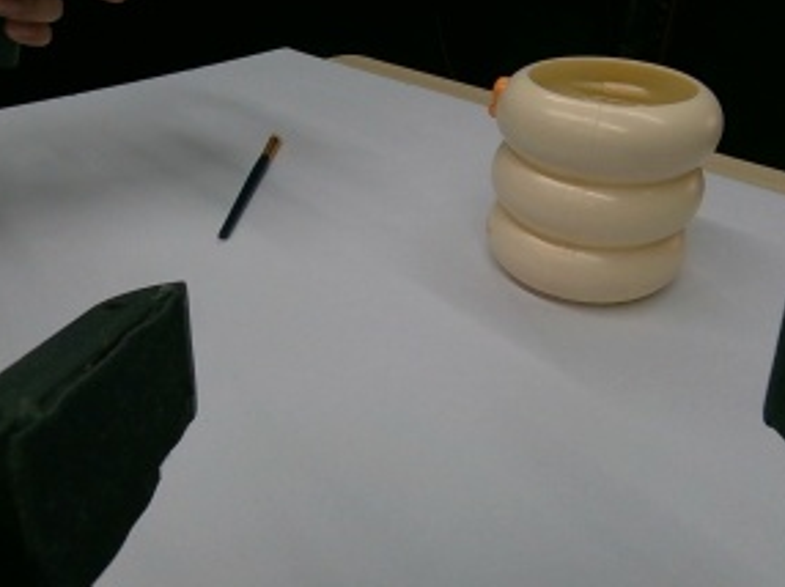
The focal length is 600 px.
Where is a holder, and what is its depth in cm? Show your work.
Location: (605, 182)
Endpoints: (493, 178), (704, 183)
Size in pixels = √((704 - 493)² + (183 - 178)²) = 211 px
Real size ≈ 9.6 cm
Depth = focal length · real size / size in pixels = 600 · 9.6 / 211 = 27.3 cm
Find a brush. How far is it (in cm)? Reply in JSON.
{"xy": [248, 187], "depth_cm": 39.6}
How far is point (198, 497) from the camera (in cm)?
20.4
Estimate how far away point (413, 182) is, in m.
0.408
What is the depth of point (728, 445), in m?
0.220
